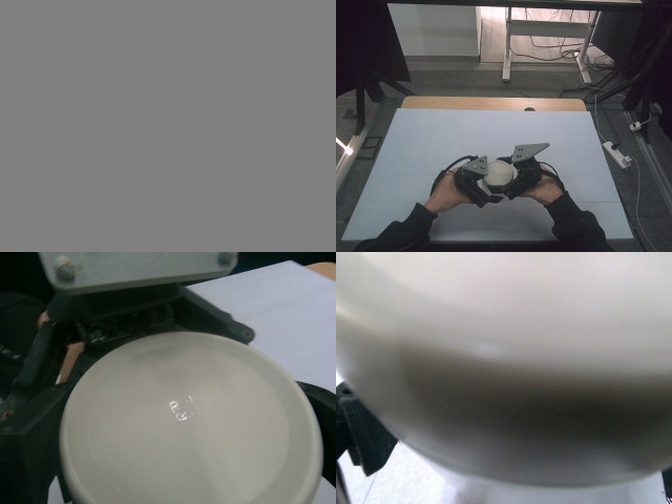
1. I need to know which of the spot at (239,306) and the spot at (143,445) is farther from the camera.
Between the spot at (143,445) and the spot at (239,306), the one that lies farther from the camera is the spot at (239,306).
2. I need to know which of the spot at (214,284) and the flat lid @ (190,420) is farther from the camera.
Between the flat lid @ (190,420) and the spot at (214,284), the one that lies farther from the camera is the spot at (214,284).
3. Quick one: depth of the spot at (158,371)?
The camera's distance to the spot at (158,371) comes out to 8.5 centimeters.
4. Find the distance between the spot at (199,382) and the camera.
In camera coordinates, the spot at (199,382) has a depth of 8.3 centimeters.
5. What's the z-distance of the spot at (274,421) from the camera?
From the viewpoint of this photo, the spot at (274,421) is 7.4 centimeters away.
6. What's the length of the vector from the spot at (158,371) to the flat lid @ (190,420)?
The vector from the spot at (158,371) to the flat lid @ (190,420) has a length of 2.2 centimeters.
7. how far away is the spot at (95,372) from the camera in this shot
The depth at the spot at (95,372) is 8.3 centimeters.
